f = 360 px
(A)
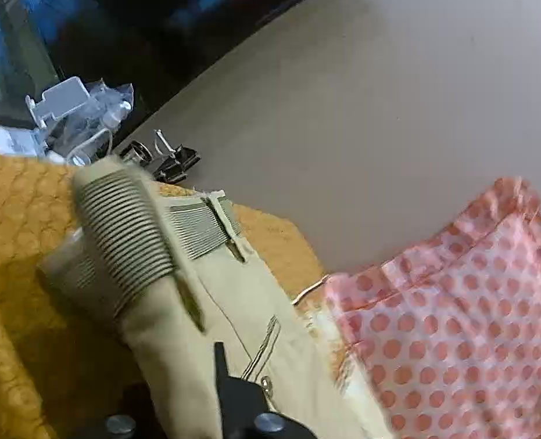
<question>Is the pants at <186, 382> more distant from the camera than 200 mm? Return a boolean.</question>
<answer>false</answer>
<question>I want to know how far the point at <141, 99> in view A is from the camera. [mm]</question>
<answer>about 610 mm</answer>
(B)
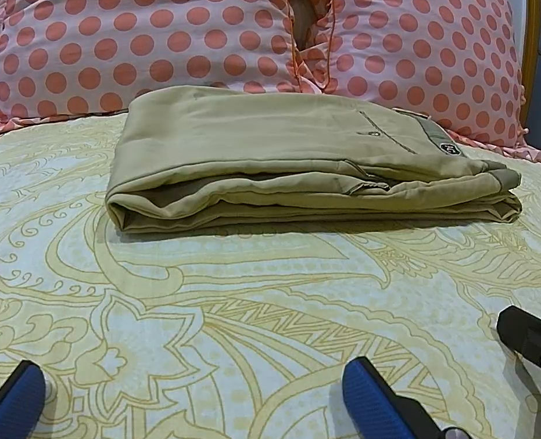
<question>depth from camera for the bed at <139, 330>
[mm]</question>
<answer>about 127 mm</answer>
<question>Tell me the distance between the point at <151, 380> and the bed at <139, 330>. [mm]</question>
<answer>about 25 mm</answer>
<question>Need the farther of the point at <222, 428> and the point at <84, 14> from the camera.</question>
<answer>the point at <84, 14></answer>
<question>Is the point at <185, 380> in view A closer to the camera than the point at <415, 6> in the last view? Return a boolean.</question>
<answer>true</answer>
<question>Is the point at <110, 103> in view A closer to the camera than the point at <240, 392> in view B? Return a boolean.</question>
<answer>false</answer>
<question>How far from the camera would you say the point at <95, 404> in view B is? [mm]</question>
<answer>about 95 mm</answer>
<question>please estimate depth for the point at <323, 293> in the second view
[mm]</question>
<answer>about 160 mm</answer>
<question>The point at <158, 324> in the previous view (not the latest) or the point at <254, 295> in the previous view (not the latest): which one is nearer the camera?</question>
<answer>the point at <158, 324> in the previous view (not the latest)</answer>
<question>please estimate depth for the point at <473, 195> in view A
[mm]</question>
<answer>about 611 mm</answer>
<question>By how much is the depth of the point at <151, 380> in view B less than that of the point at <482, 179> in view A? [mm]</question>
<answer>500 mm</answer>
